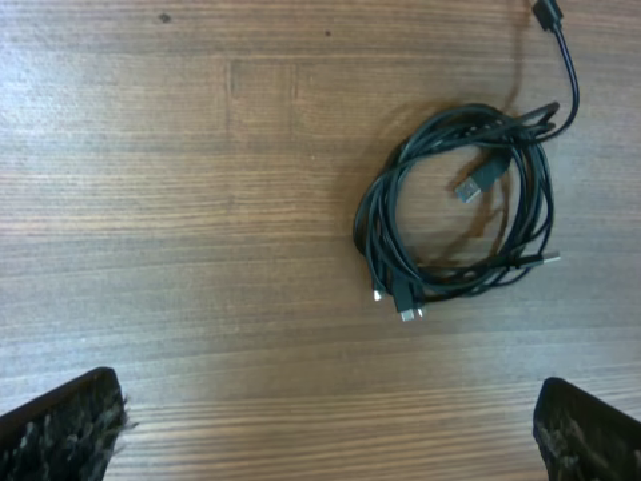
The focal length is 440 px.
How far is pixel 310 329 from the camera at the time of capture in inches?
11.69

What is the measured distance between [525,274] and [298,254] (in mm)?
163

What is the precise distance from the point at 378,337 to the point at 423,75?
17.6 centimetres

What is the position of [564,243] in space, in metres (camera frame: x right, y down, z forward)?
(0.178, 0.002, 0.308)

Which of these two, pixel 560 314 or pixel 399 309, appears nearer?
pixel 399 309

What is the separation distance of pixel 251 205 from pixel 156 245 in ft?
0.203

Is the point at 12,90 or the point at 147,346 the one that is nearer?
the point at 12,90

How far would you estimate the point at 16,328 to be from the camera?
267mm

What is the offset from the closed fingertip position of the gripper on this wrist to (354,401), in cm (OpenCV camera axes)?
(2.3, 8.6, 22.5)

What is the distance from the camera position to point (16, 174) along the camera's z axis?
0.792ft

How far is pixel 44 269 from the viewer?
259 mm

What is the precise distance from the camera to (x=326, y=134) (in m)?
0.260

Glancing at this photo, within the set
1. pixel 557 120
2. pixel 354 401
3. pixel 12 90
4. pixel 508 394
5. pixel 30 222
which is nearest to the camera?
pixel 12 90

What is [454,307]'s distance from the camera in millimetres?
310

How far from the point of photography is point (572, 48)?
0.266 meters

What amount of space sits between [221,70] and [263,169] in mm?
59

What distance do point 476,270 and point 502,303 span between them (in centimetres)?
5.3

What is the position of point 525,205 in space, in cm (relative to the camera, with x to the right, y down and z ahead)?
(13.7, -2.4, 28.4)

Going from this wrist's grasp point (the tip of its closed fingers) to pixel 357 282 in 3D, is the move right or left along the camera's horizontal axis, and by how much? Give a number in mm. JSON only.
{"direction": "right", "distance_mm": 23}

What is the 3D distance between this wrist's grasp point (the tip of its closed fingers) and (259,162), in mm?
186

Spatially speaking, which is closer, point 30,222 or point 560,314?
point 30,222

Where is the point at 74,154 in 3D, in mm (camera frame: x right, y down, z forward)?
(-136, -48, 243)

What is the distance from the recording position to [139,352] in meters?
0.283

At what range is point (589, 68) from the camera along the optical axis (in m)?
0.272

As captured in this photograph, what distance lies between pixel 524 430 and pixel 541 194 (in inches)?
8.14

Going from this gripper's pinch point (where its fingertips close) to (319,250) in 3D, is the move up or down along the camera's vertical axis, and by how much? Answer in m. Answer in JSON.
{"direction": "up", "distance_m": 0.027}

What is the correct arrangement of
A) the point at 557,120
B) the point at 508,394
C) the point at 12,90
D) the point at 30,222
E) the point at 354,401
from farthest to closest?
the point at 508,394 → the point at 354,401 → the point at 557,120 → the point at 30,222 → the point at 12,90
